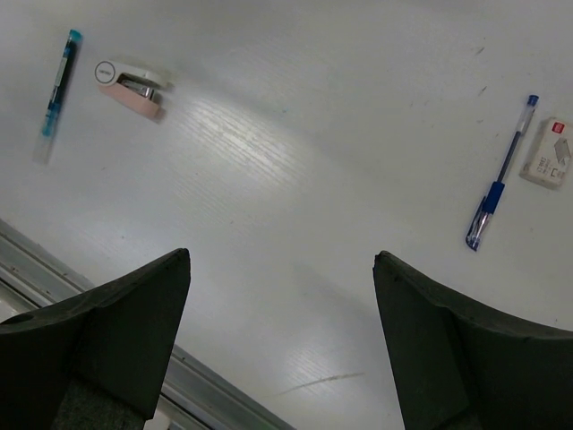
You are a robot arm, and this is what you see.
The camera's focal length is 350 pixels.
**Can you tell how far the blue pen near (501,175) is from the camera (centimeters)? Use a full sentence.**
The depth of the blue pen near (501,175) is 31.9 centimetres.

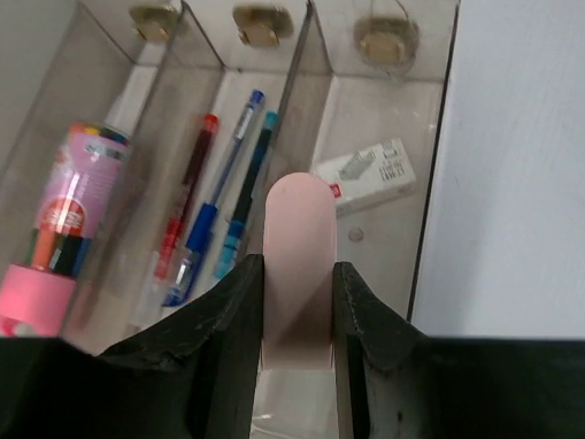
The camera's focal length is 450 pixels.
**Can you tell how far pixel (225,270) is from the camera (centimeters)? Use a full sentence.**
The depth of pixel (225,270) is 26.1 centimetres.

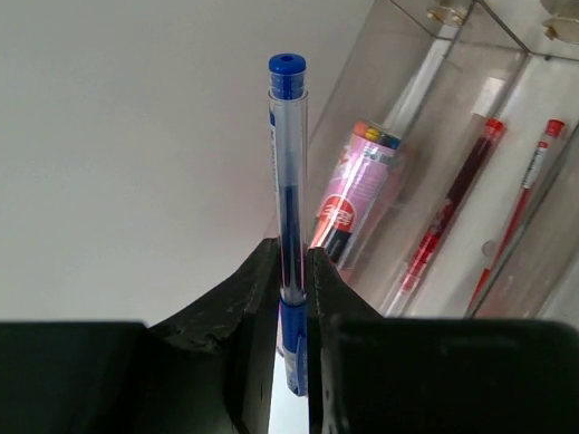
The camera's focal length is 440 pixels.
**Can you tell how far pixel (488,133) is from the camera (centimeters)? Use a full sentence.**
The depth of pixel (488,133) is 24.5 centimetres.

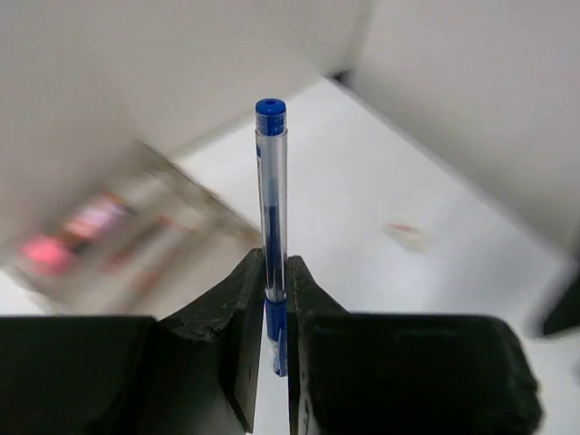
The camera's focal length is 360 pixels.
**Can you tell how far pixel (555,305) is from the camera (centimeters)? Use a full sentence.**
The depth of pixel (555,305) is 22.4 centimetres.

